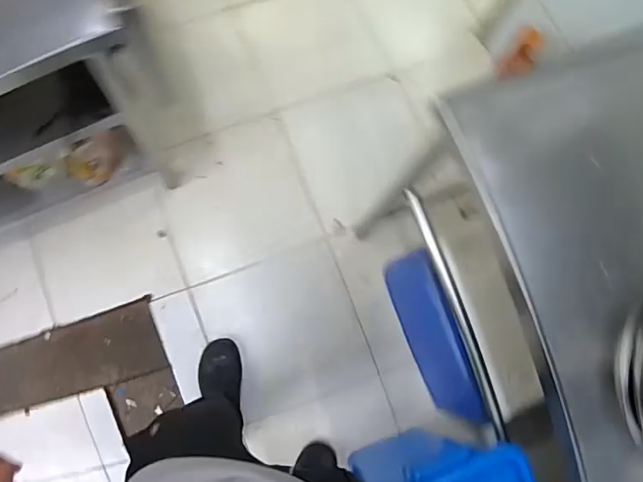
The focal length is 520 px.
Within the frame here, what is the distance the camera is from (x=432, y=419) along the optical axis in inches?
52.75

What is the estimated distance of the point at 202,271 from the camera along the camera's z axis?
1393 mm

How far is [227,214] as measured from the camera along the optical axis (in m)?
1.441

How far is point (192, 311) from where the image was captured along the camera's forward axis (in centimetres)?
137.8

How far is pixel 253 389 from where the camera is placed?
4.463 ft

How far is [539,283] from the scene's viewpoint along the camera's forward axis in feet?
2.082

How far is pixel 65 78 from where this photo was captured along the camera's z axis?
0.849 metres

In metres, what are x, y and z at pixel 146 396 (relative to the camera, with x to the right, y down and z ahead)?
(-0.467, 0.432, 1.323)

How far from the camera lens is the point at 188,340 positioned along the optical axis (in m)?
1.356

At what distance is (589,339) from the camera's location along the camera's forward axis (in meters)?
0.628
